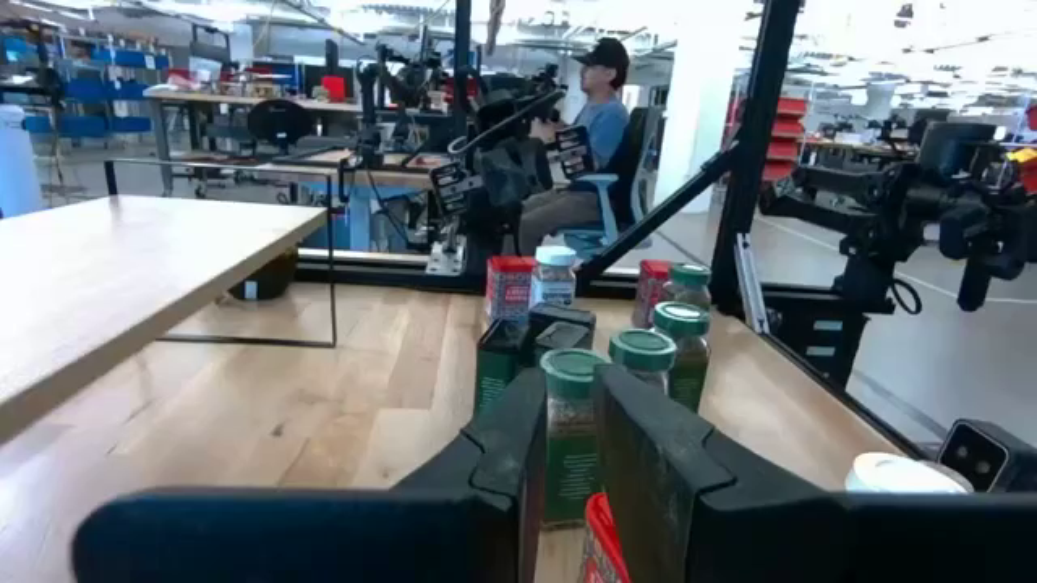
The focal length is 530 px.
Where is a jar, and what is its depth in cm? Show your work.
Pixel: (642, 348)
Endpoints: (613, 335), (669, 366)
Apparent size = sqrt((669 - 613)^2 + (366 - 335)^2) = 64 px
Actual size ≈ 4.2 cm
Distance from the camera = focal length * actual size / apparent size = 530 * 4.2 / 64 = 34.8 cm
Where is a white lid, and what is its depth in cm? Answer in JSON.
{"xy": [883, 472], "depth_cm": 23.8}
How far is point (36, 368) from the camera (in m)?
0.189
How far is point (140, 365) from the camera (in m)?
0.487
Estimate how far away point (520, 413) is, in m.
0.079
